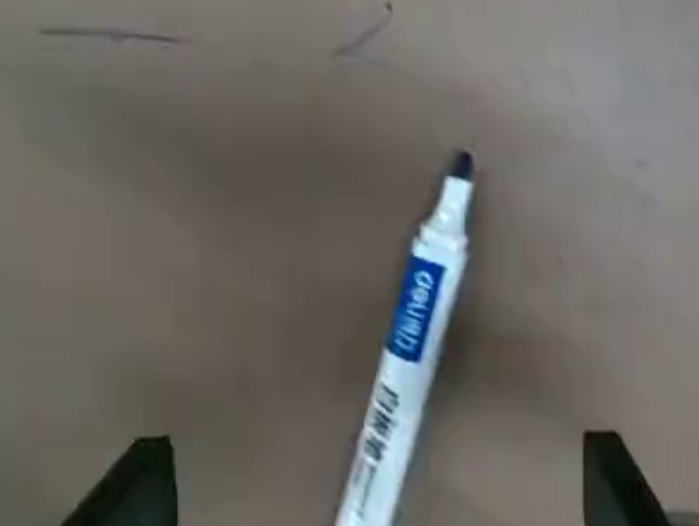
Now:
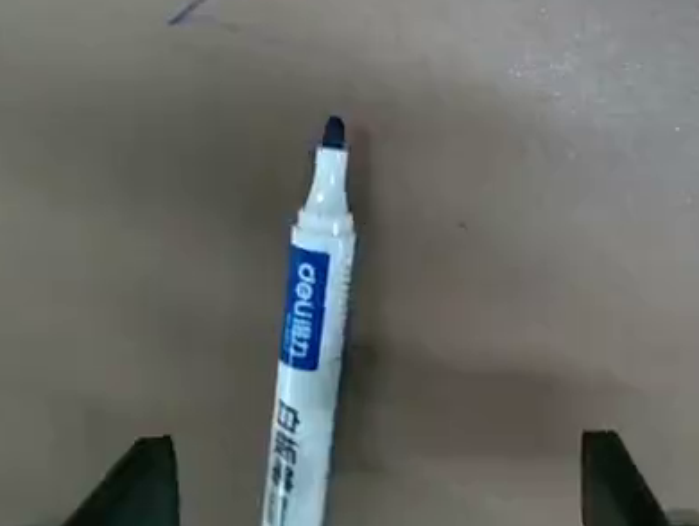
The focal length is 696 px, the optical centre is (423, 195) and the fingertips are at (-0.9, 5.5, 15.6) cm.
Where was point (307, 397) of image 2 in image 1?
[406, 384]
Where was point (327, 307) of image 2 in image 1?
[436, 311]
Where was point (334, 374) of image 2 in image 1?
[432, 367]
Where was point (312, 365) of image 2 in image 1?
[416, 357]
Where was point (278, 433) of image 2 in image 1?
[376, 410]
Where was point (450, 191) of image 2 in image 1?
[552, 226]
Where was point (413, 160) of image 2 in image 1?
[524, 196]
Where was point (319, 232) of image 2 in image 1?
[439, 247]
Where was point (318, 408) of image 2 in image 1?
[414, 395]
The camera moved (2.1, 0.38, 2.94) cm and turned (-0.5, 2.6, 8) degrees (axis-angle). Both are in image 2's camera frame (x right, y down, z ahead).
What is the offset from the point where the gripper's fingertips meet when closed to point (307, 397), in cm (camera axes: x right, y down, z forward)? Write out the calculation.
Match in image 1: (406, 384)
Lens distortion: small
Without the rotation = (406, 384) rotated by (0.5, -2.6, -8) degrees = (401, 380)
Parallax in x = 401 − 307 = 94 px
Pixels from centre = 401 − 423 = -22 px
Depth = (focal length × move right − pixels from centre × move ahead) ÷ parallax = (696 × 2.1 − (-22) × 2.94) ÷ 94 = (1461.6 − (-64.68)) ÷ 94 = 1526.28 ÷ 94 = 16.2 cm
Right of the camera = (x − centre x) × depth ÷ focal length = (307 − 423) × 16.2 ÷ 696 = -2.7 cm
Down from the camera = (y − centre y) × depth ÷ focal length = (397 − 195) × 16.2 ÷ 696 = 4.7 cm
Offset = (right, down, depth) − fingertips = (-2.7, 4.7, 16.2) − (-0.9, 5.5, 15.6) = (-1.8, -0.8, 0.6) cm
Would closing now pinch that exact spot? maybe
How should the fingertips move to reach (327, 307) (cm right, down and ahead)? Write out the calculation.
Match in image 1: (436, 311)
Lens distortion: small
Without the rotation = (436, 311) rotated by (0.5, -2.6, -8) degrees = (420, 304)
Parallax in x = 420 − 327 = 93 px
Pixels from centre = 420 − 423 = -3 px
Depth = (focal length × move right − pixels from centre × move ahead) ÷ parallax = (696 × 2.1 − (-3) × 2.94) ÷ 93 = (1461.6 − (-8.82)) ÷ 93 = 1470.42 ÷ 93 = 15.8 cm
Right of the camera = (x − centre x) × depth ÷ focal length = (327 − 423) × 15.8 ÷ 696 = -2.2 cm
Down from the camera = (y − centre y) × depth ÷ focal length = (307 − 195) × 15.8 ÷ 696 = 2.5 cm
Offset = (right, down, depth) − fingertips = (-2.2, 2.5, 15.8) − (-0.9, 5.5, 15.6) = (-1.3, -3.0, 0.2) cm
Would closing now pinch that exact spot? no
